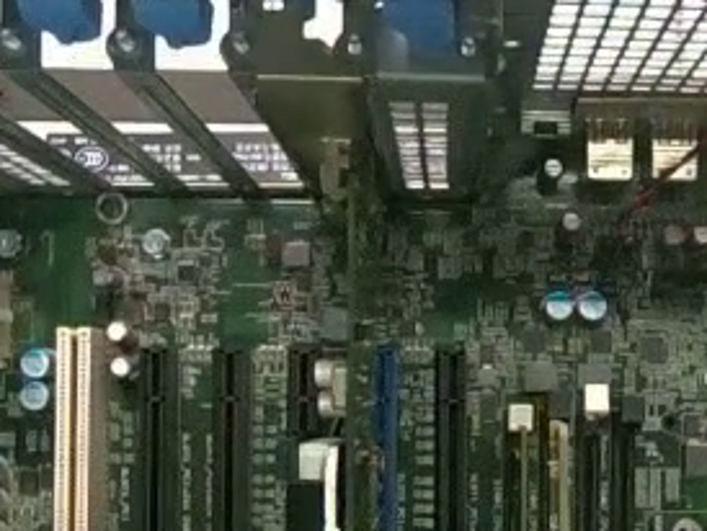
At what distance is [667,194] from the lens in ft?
0.949

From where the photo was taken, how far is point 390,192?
0.283 metres

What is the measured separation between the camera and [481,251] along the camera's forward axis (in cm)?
29.4

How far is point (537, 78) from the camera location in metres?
0.250

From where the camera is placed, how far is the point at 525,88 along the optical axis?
10.16 inches

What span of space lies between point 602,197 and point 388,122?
9.7cm

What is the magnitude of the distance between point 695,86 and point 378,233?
0.088 m

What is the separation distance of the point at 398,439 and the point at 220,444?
0.049 m

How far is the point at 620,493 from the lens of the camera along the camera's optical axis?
27.8cm

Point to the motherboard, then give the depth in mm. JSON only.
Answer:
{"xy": [455, 259], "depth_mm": 295}

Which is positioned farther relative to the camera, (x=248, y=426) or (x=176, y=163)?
(x=248, y=426)

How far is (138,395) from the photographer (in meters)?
0.293

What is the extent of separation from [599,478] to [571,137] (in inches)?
3.77

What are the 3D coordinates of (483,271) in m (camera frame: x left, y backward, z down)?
(-0.038, -0.293, 0.002)

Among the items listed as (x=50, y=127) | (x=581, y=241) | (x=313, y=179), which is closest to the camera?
(x=50, y=127)

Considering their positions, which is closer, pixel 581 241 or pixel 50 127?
pixel 50 127

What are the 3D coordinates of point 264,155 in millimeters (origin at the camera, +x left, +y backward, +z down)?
(21, -263, -27)

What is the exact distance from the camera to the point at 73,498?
0.925ft
